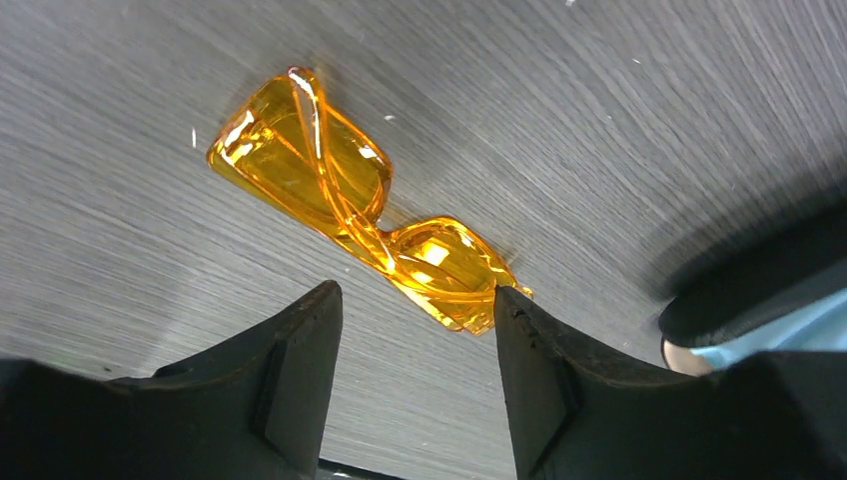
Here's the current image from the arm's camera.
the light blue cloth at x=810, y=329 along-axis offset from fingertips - 0.029 meters
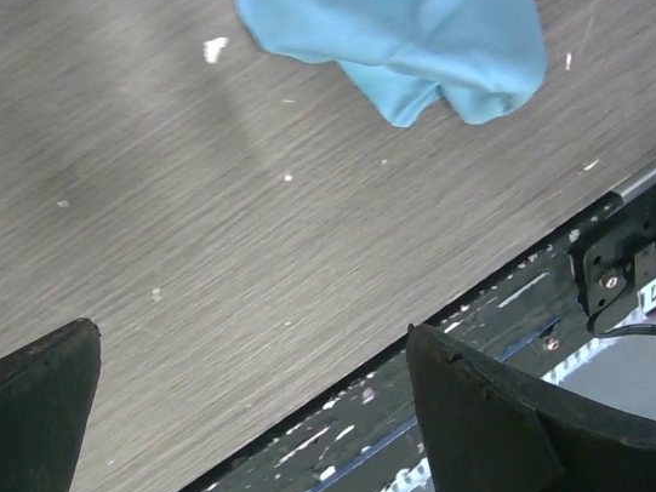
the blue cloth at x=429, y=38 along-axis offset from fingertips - 0.110 meters
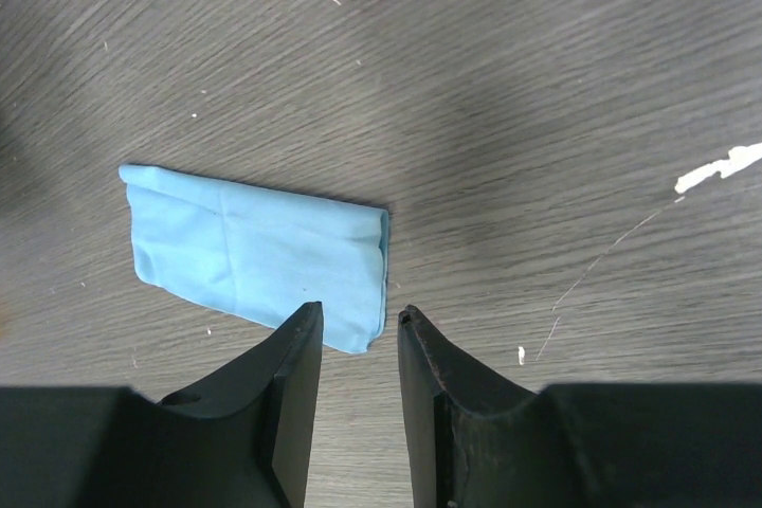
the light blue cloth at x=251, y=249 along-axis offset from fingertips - 0.052 meters
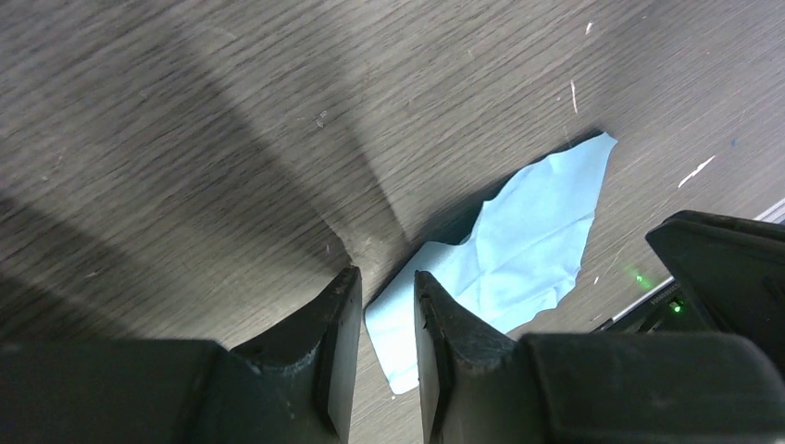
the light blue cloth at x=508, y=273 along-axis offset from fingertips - 0.029 meters
